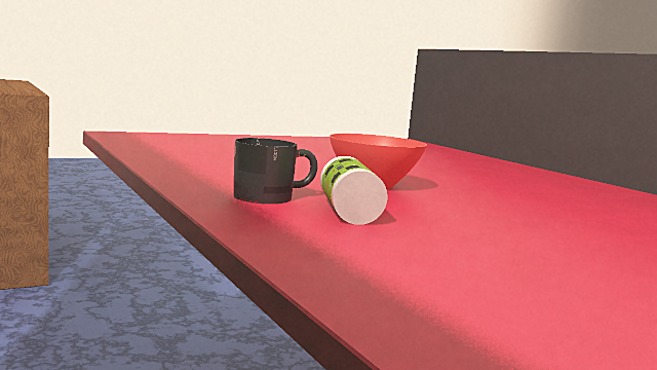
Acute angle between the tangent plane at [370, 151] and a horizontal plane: 70°
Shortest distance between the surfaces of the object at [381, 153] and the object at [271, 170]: 81 millimetres
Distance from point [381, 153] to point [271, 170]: 188 millimetres
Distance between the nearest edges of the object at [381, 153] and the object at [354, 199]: 39 millimetres
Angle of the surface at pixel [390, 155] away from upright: 23°
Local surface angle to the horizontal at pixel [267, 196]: 88°
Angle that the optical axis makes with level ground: 11°
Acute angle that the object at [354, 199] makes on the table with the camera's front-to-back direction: 9°
